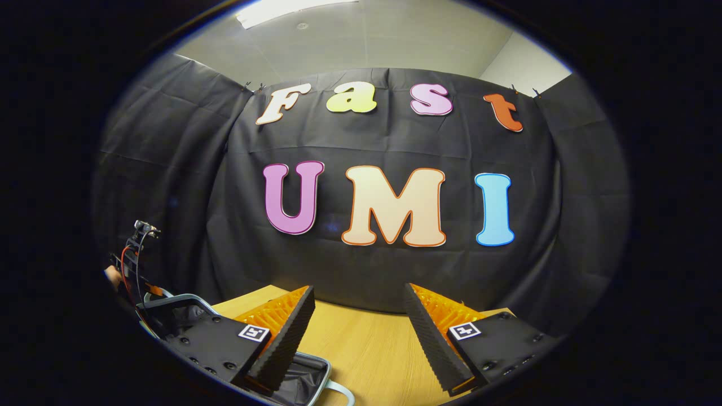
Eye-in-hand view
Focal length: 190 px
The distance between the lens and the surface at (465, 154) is sixty-two centimetres.
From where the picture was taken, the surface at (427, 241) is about sixty-two centimetres away.
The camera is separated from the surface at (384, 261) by sixty-four centimetres.
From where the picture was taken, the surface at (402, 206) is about sixty-four centimetres away.
